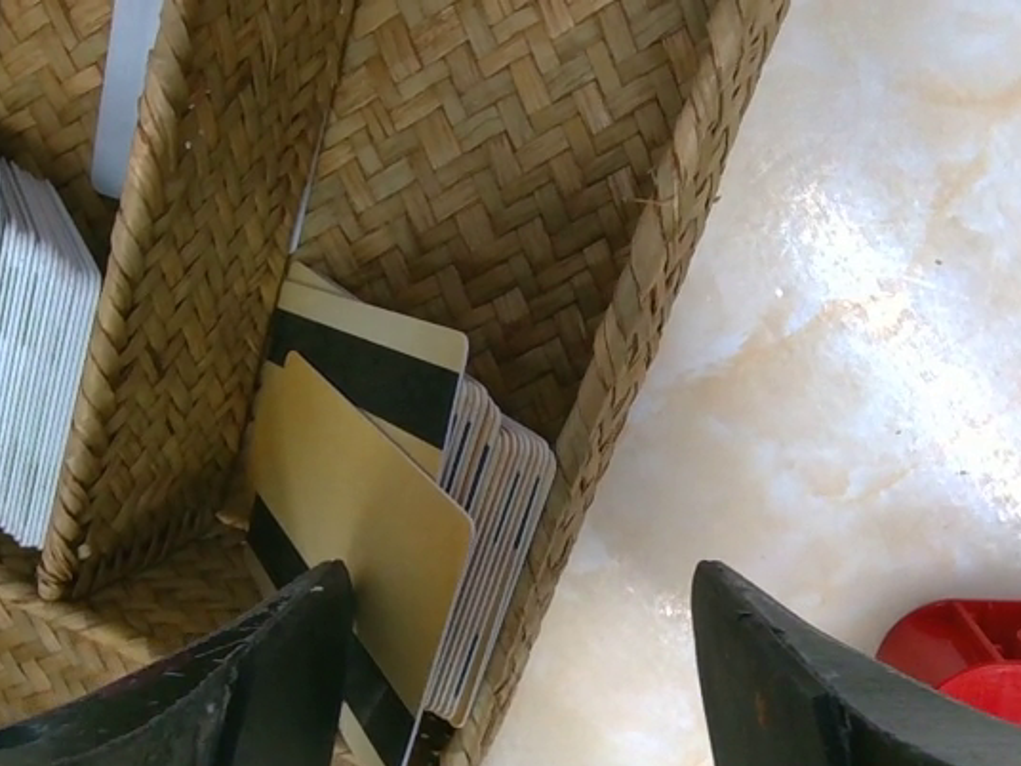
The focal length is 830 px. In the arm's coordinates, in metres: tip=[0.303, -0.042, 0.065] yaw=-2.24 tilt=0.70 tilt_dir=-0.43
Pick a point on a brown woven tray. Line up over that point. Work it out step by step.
Brown woven tray: at (507, 128)
Where the gripper would land: (523, 576)
Error right in the picture: about -0.015 m
Error up in the picture: about 0.086 m
Picture right, in the arm's axes = (cos(yaw), sin(yaw)) = (cos(-2.24), sin(-2.24)) = (-0.620, -0.784)
Picture up, in the arm's axes = (-sin(yaw), cos(yaw)) = (0.784, -0.620)
Move = error right * picture right + error up * picture up = -0.015 * (-0.620, -0.784) + 0.086 * (0.784, -0.620) = (0.077, -0.042) m
Target = tip + move = (0.303, -0.042) + (0.077, -0.042) = (0.380, -0.084) m
Length of the move = sqrt(0.077^2 + (-0.042)^2) = 0.088 m
Lined up already (within 0.02 m)? 0.088 >= 0.02, so no
